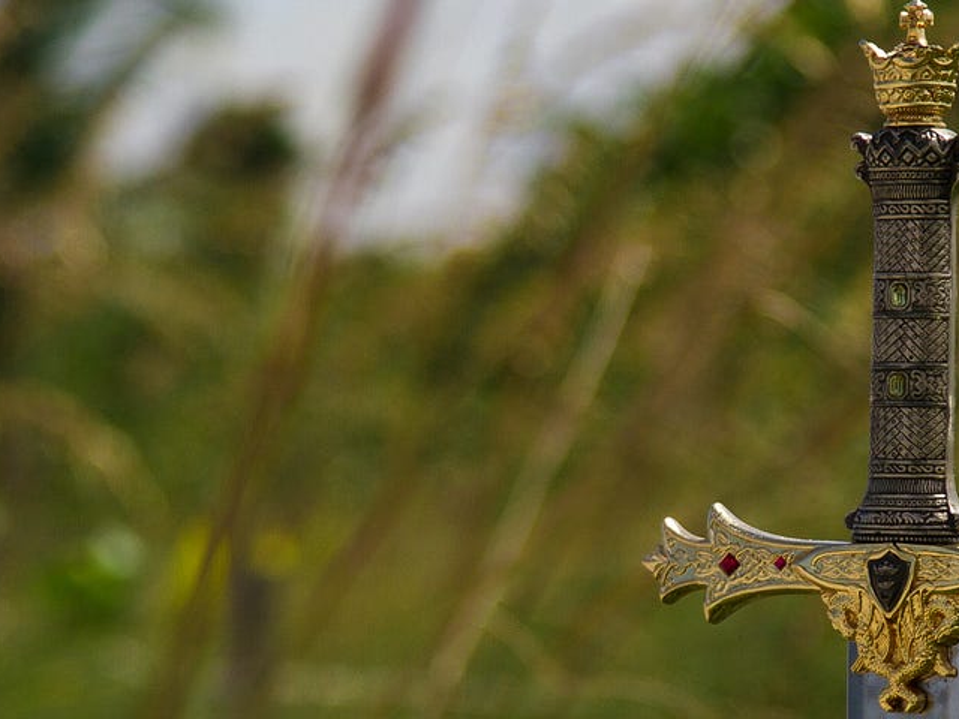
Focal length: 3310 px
The camera sees the sword grip at a depth of 1.2m.
